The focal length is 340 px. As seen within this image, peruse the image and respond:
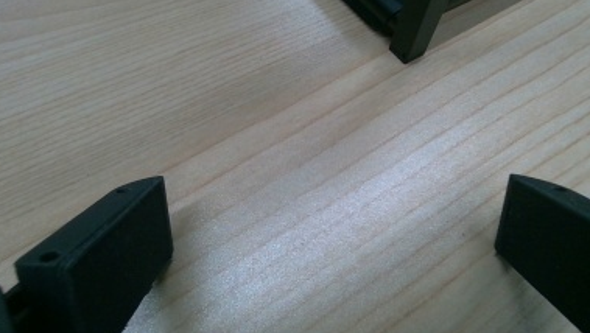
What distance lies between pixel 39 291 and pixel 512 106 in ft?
0.566

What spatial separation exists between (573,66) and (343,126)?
0.115 m

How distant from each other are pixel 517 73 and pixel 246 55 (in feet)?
0.415

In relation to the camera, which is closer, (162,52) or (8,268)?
(8,268)

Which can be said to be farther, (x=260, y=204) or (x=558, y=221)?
(x=260, y=204)

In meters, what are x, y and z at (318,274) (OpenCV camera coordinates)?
(0.008, 0.038, 0.118)

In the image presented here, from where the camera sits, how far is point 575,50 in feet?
0.527

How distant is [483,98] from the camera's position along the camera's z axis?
0.149 meters

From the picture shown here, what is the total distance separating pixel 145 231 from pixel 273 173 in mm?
62

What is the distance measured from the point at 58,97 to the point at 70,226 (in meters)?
0.113

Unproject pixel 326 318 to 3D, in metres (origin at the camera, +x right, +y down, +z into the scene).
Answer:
(0.010, 0.051, 0.112)

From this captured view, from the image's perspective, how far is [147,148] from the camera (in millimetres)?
140

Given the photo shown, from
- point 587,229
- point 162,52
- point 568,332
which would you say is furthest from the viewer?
point 162,52

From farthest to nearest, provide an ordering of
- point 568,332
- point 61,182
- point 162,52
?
point 162,52 > point 61,182 > point 568,332

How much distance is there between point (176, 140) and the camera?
0.141m

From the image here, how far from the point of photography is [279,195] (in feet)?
0.428

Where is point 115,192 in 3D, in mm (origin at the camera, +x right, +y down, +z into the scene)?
(-43, 6, 82)

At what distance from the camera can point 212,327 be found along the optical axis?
111 mm

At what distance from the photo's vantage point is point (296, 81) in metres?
0.154

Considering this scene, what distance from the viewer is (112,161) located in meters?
0.137

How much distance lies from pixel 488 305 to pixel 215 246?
0.096 metres

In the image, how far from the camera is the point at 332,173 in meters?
0.134

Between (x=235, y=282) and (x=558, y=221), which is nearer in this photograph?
(x=558, y=221)
